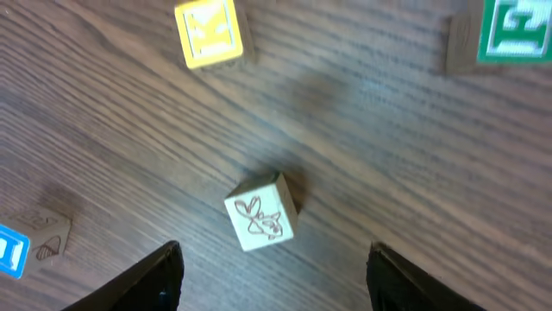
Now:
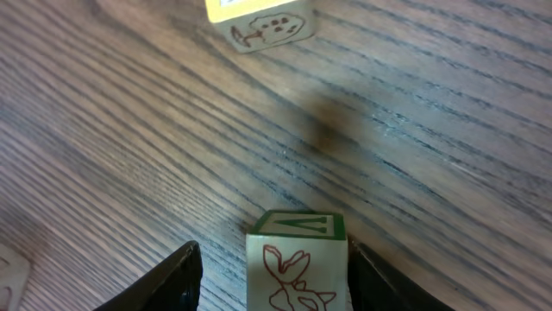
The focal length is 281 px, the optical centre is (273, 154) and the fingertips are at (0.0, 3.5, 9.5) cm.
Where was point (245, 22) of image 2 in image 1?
[209, 65]
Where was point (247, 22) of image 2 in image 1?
[210, 65]
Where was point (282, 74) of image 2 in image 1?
[237, 90]
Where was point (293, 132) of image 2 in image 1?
[245, 127]
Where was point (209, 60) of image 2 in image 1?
[188, 80]
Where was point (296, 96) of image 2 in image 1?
[246, 103]
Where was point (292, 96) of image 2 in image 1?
[244, 103]
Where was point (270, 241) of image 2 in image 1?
[237, 198]
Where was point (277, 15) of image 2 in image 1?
[228, 61]
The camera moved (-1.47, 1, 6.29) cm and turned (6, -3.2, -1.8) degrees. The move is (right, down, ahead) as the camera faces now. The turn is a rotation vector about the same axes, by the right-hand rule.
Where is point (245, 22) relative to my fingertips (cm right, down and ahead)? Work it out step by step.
Same point in image 1: (209, 65)
Lens distortion: small
Without the rotation = (209, 65) rotated by (-6, 3.2, 1.8) degrees = (229, 96)
Shift in y = 96 - 22 = 74 px
Pixels from centre = 96 - 154 = -58 px
Depth = (focal length * move down - pixels from centre * move ahead) / shift = (281 * 1 - (-58) * 6.29) / 74 = (281 - (-364.82)) / 74 = 645.82 / 74 = 8.7 cm
Right of the camera = (x - centre x) * depth / focal length = (245 - 273) * 8.7 / 281 = -0.9 cm
Down from the camera = (y - centre y) * depth / focal length = (22 - 154) * 8.7 / 281 = -4.1 cm
From the fingertips = (right, down, depth) - fingertips = (-0.9, -4.1, 8.7) - (0.0, 3.5, 9.5) = (-0.9, -7.6, -0.8) cm
Between the fingers? no
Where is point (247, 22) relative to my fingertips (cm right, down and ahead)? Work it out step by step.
Same point in image 1: (210, 65)
Lens distortion: small
Without the rotation = (210, 65) rotated by (-6, 3.2, 1.8) degrees = (230, 96)
Shift in y = 96 - 22 = 74 px
Pixels from centre = 96 - 154 = -58 px
Depth = (focal length * move down - pixels from centre * move ahead) / shift = (281 * 1 - (-58) * 6.29) / 74 = (281 - (-364.82)) / 74 = 645.82 / 74 = 8.7 cm
Right of the camera = (x - centre x) * depth / focal length = (247 - 273) * 8.7 / 281 = -0.8 cm
Down from the camera = (y - centre y) * depth / focal length = (22 - 154) * 8.7 / 281 = -4.1 cm
From the fingertips = (right, down, depth) - fingertips = (-0.8, -4.1, 8.7) - (0.0, 3.5, 9.5) = (-0.8, -7.6, -0.8) cm
Between the fingers? no
